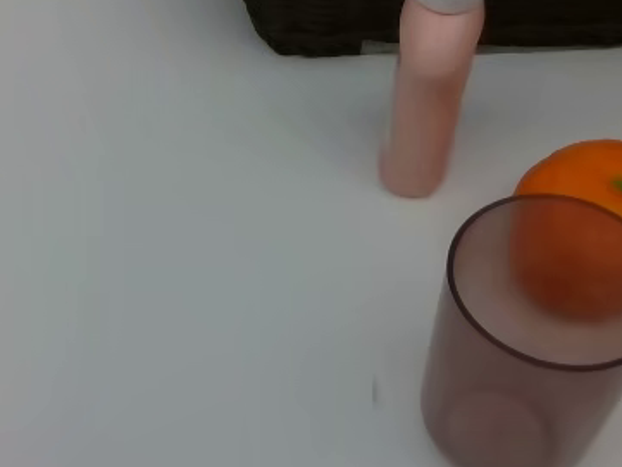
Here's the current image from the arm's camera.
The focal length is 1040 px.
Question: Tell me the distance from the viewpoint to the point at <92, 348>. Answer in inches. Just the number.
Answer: 17.0

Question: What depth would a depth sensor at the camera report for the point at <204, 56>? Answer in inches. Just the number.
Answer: 21.3

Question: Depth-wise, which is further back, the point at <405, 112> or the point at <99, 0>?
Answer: point at <99, 0>

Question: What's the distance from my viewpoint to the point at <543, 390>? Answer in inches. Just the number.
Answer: 13.1

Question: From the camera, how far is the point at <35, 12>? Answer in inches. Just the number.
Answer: 21.7

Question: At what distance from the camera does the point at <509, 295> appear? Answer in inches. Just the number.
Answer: 15.2

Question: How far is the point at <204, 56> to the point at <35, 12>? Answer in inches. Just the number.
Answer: 3.8

